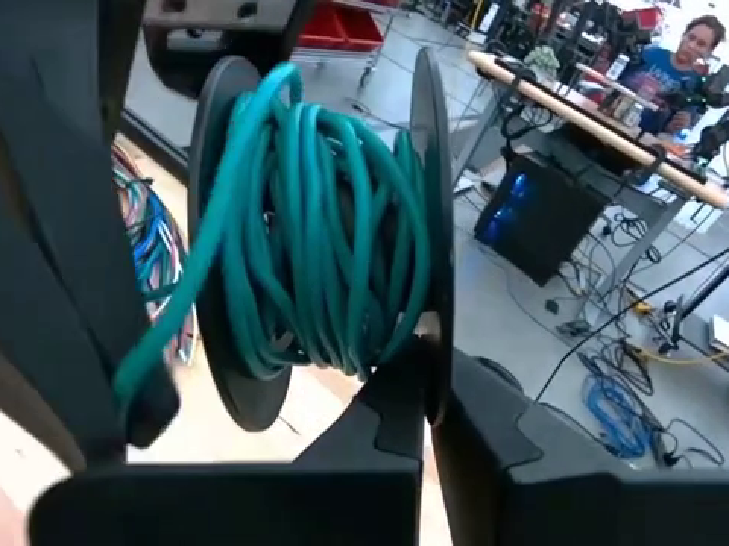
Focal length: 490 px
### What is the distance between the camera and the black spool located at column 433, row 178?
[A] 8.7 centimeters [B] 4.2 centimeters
[A] 8.7 centimeters

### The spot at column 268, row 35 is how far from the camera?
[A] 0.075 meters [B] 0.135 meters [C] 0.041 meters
[B] 0.135 meters

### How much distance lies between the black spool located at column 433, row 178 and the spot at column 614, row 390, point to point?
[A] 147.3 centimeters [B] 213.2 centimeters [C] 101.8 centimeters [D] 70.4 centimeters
[B] 213.2 centimeters

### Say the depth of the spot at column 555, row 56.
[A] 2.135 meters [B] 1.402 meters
[A] 2.135 meters

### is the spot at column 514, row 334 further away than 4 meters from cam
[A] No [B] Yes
[A] No

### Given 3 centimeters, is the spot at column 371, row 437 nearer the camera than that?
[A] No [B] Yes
[A] No

